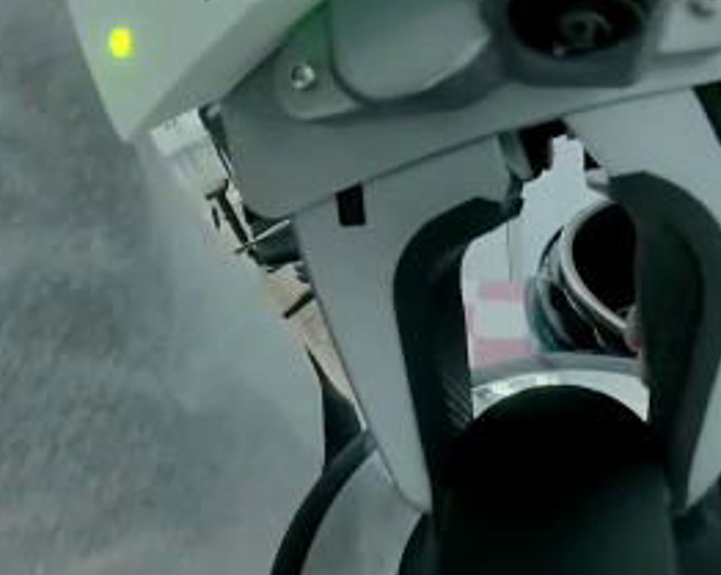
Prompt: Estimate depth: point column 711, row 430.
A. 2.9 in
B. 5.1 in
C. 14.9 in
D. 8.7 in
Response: A. 2.9 in

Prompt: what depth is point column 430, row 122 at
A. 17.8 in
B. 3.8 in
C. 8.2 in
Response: B. 3.8 in

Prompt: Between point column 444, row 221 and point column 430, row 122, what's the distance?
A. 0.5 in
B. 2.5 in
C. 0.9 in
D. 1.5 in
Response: C. 0.9 in

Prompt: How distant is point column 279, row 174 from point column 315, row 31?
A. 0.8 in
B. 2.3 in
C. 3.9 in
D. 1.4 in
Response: D. 1.4 in

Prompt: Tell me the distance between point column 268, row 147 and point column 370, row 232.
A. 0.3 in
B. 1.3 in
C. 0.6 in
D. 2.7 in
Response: B. 1.3 in

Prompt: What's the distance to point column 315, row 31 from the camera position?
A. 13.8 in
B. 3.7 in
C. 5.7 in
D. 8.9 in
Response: B. 3.7 in

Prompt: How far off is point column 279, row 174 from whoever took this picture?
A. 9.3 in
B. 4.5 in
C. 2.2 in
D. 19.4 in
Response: B. 4.5 in

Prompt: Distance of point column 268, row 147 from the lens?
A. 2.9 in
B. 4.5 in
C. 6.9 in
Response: B. 4.5 in

